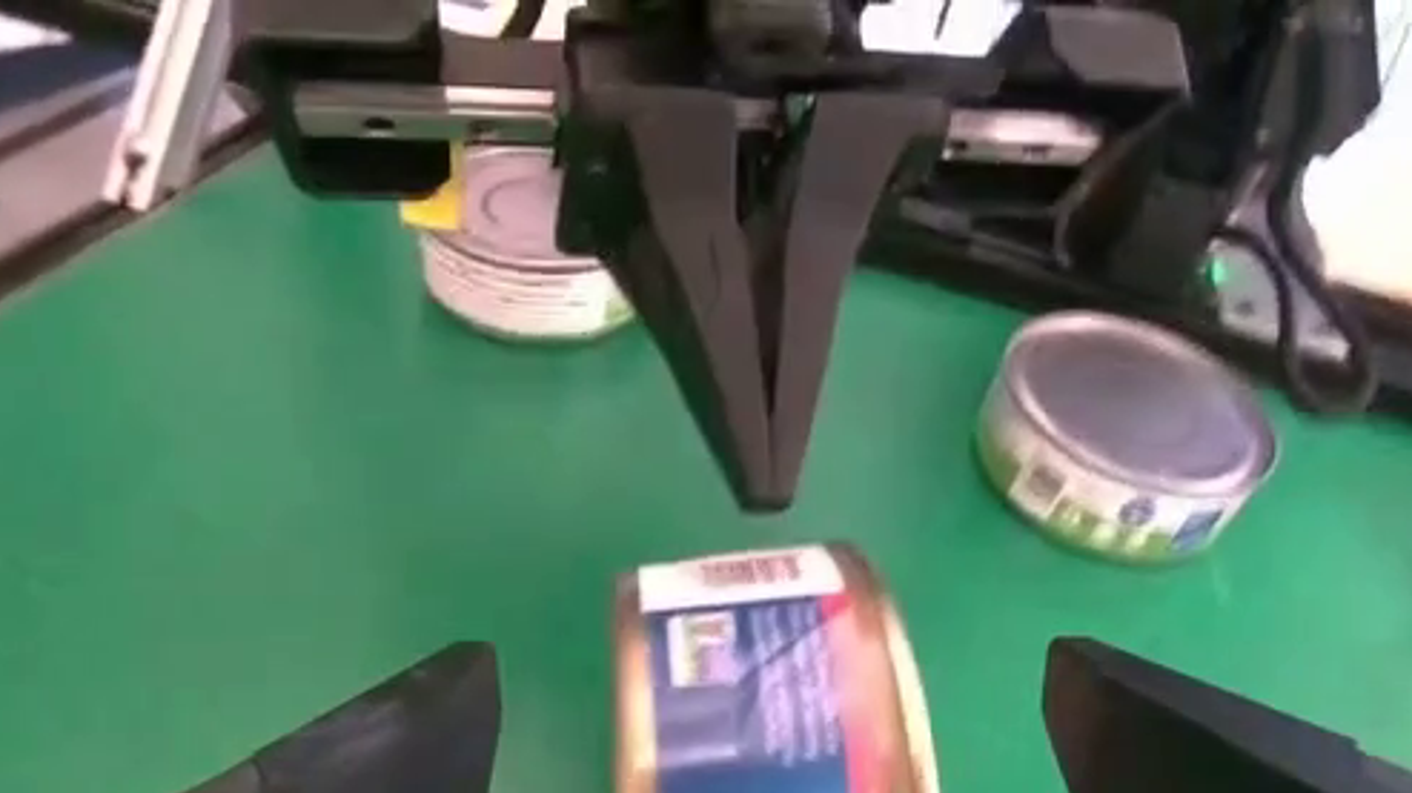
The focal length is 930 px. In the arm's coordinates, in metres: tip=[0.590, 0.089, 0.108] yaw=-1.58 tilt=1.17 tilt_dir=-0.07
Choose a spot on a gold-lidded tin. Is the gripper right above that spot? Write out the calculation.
Gold-lidded tin: pixel (777, 782)
Spot straight below the gripper: (749, 768)
Gap right in the picture: about 0.004 m
Gap up in the picture: about -0.001 m
Picture right, in the arm's axes = (cos(yaw), sin(yaw)) = (cos(-1.58), sin(-1.58)) = (-0.009, -1.000)
Picture up, in the arm's axes = (-sin(yaw), cos(yaw)) = (1.000, -0.009)
Move = gap right * picture right + gap up * picture up = 0.004 * (-0.009, -1.000) + (-0.001) * (1.000, -0.009) = (-0.001, -0.004) m
Goal = tip + move = (0.590, 0.089) + (-0.001, -0.004) = (0.589, 0.085) m
Distance to move = sqrt((-0.001)^2 + (-0.004)^2) = 0.004 m
Lined up (within 0.02 m)? 0.004 < 0.02, so yes
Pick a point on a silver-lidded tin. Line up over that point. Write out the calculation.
Silver-lidded tin: pixel (1127, 442)
Spot straight below the gripper: (749, 768)
Gap right in the picture: about 0.126 m
Gap up in the picture: about 0.145 m
Picture right, in the arm's axes = (cos(yaw), sin(yaw)) = (cos(-1.58), sin(-1.58)) = (-0.009, -1.000)
Picture up, in the arm's axes = (-sin(yaw), cos(yaw)) = (1.000, -0.009)
Move = gap right * picture right + gap up * picture up = 0.126 * (-0.009, -1.000) + 0.145 * (1.000, -0.009) = (0.144, -0.127) m
Goal = tip + move = (0.590, 0.089) + (0.144, -0.127) = (0.734, -0.038) m
Distance to move = sqrt(0.144^2 + (-0.127)^2) = 0.192 m
Lined up before the move (within 0.02 m)? 0.192 >= 0.02, so no
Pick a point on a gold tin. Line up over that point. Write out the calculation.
Gold tin: pixel (880, 674)
Spot straight below the gripper: (749, 768)
Gap right in the picture: about 0.019 m
Gap up in the picture: about 0.014 m
Picture right, in the arm's axes = (cos(yaw), sin(yaw)) = (cos(-1.58), sin(-1.58)) = (-0.009, -1.000)
Picture up, in the arm's axes = (-sin(yaw), cos(yaw)) = (1.000, -0.009)
Move = gap right * picture right + gap up * picture up = 0.019 * (-0.009, -1.000) + 0.014 * (1.000, -0.009) = (0.014, -0.019) m
Goal = tip + move = (0.590, 0.089) + (0.014, -0.019) = (0.604, 0.070) m
Distance to move = sqrt(0.014^2 + (-0.019)^2) = 0.024 m
Lined up before the move (within 0.02 m)? 0.024 >= 0.02, so no
